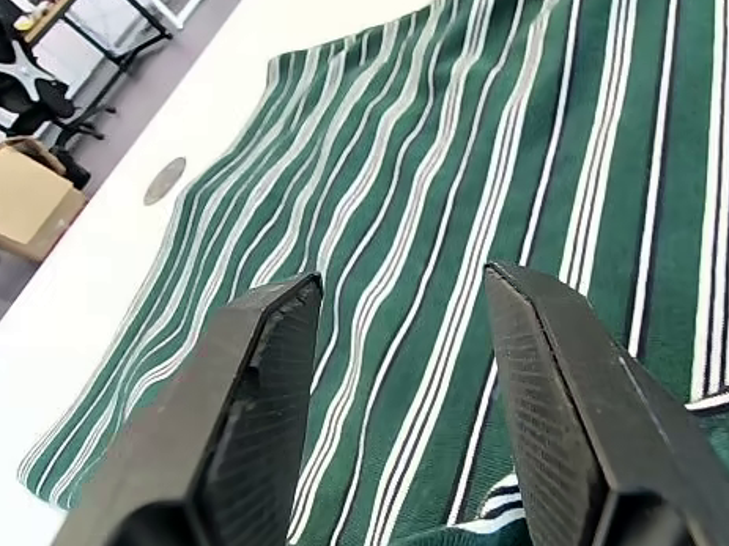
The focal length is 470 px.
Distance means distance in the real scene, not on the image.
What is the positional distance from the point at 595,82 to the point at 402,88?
0.429 ft

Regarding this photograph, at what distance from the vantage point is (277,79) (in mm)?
421

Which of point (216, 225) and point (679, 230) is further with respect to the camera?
point (216, 225)

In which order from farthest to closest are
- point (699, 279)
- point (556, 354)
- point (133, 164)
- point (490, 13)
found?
point (133, 164) > point (490, 13) > point (699, 279) > point (556, 354)

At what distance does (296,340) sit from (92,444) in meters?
0.256

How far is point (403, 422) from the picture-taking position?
0.167m

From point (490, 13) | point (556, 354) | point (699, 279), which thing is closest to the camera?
point (556, 354)

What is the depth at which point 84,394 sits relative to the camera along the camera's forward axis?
317mm

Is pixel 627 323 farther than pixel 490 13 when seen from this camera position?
No

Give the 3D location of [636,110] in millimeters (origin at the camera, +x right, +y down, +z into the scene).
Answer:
(101, -60, 174)

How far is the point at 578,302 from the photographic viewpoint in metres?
0.074

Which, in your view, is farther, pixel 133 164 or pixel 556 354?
pixel 133 164

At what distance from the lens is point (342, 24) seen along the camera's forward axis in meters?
0.407

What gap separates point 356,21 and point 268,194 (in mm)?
185

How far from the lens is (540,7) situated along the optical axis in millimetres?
247

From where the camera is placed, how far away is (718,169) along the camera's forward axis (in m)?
0.145

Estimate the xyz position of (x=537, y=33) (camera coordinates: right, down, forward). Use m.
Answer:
(0.086, -0.119, 0.233)

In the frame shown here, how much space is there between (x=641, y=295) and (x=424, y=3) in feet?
0.946

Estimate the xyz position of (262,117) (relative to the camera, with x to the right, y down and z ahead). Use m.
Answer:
(-0.087, -0.133, 0.402)

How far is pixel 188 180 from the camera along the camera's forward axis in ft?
1.376

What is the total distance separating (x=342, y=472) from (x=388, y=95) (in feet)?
0.750

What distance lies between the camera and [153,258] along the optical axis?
14.61 inches

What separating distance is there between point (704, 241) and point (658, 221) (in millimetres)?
14
